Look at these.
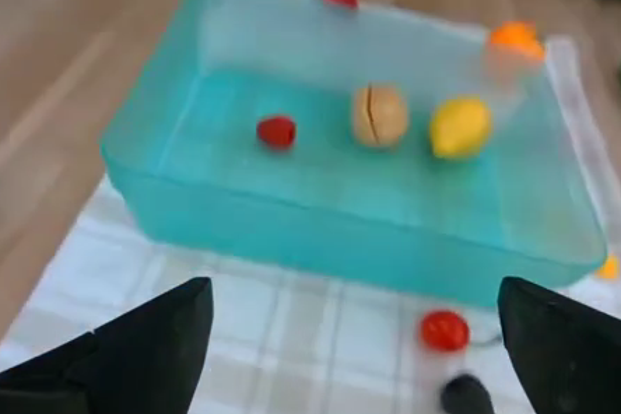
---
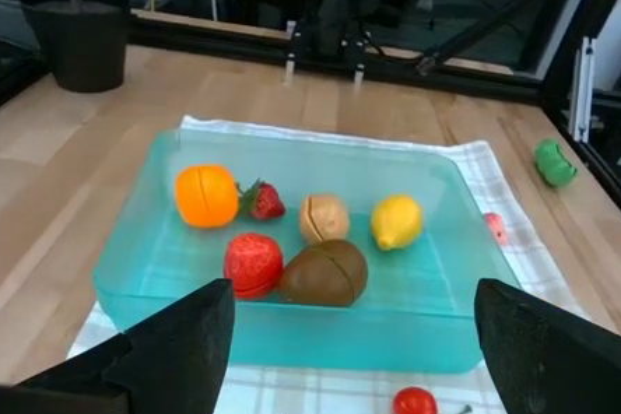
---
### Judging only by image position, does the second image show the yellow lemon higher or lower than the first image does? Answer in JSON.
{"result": "lower"}

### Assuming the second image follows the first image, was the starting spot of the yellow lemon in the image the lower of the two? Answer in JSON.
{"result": "no"}

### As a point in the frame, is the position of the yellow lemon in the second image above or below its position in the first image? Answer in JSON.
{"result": "below"}

